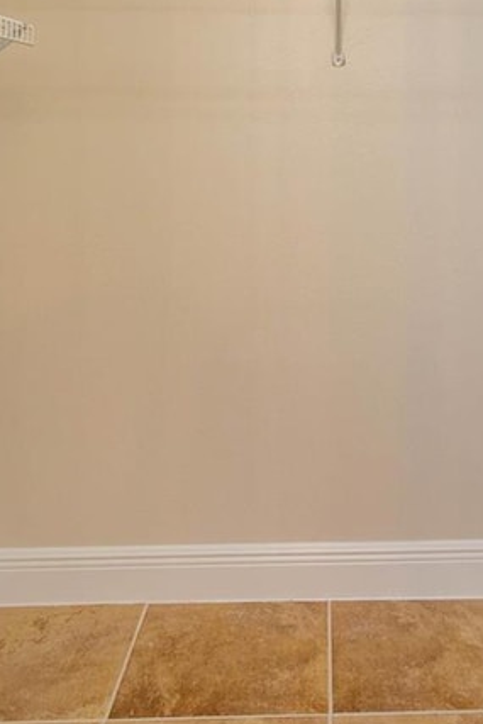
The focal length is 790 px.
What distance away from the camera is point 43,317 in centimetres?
208

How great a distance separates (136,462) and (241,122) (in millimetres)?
900

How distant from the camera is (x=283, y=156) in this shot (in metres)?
1.93

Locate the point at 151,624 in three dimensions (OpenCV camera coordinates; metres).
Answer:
(-0.20, 0.62, 2.09)

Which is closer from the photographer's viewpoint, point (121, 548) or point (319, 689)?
point (319, 689)

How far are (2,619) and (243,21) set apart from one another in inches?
62.4

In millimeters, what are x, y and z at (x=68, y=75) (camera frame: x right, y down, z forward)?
(-427, -716, 1946)

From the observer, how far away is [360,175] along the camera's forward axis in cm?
193

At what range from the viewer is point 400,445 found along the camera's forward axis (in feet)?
6.73

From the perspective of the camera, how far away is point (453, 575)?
209 cm

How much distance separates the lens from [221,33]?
1881mm

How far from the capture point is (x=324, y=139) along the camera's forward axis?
1915 millimetres

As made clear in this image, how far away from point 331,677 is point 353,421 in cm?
57

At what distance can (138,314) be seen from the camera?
2.06 meters

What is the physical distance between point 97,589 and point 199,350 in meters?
0.66

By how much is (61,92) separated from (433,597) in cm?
159

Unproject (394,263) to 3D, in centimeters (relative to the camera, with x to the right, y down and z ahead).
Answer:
(39, -25, 196)

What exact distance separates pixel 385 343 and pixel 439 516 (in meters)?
0.47

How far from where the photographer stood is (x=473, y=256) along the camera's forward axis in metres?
1.93
